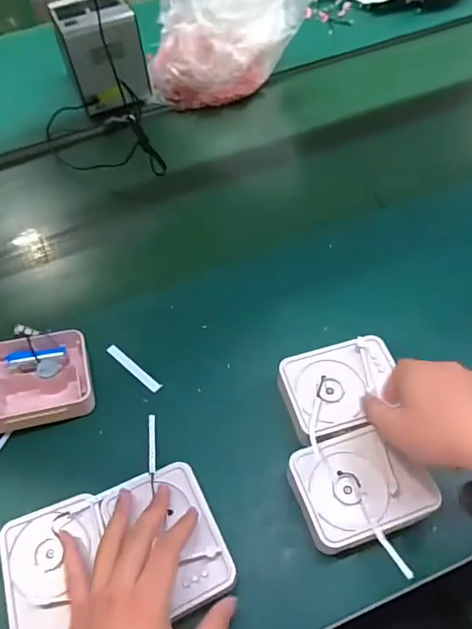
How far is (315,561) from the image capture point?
1.518ft

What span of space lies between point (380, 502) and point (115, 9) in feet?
2.713

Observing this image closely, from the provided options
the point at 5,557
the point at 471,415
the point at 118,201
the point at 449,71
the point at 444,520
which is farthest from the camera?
the point at 449,71

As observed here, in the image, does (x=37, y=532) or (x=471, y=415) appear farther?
(x=37, y=532)

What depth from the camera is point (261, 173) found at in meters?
0.938

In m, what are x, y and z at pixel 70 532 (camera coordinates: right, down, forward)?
(-0.158, 0.208, 0.440)

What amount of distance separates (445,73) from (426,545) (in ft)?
3.636

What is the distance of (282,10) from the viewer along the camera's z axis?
0.837 metres

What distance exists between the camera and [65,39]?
77.6cm

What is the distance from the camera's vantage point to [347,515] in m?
0.446

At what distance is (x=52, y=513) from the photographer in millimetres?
449

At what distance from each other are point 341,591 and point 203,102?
81.3 centimetres

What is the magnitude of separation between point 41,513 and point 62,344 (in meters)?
0.197

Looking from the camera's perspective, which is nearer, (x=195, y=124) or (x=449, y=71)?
(x=195, y=124)

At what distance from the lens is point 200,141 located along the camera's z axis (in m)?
0.935

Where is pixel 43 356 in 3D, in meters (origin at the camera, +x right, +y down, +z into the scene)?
(-0.226, 0.050, 0.553)

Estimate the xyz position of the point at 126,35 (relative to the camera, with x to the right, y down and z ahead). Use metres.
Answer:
(-0.179, -0.455, 0.802)

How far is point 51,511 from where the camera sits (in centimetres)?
45.0

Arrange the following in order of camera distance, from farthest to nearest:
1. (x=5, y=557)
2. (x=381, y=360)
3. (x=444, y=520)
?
(x=381, y=360) > (x=444, y=520) > (x=5, y=557)

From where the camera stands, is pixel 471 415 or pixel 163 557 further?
pixel 163 557

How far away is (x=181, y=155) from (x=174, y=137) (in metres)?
0.034

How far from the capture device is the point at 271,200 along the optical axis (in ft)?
3.069

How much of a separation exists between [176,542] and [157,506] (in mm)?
46
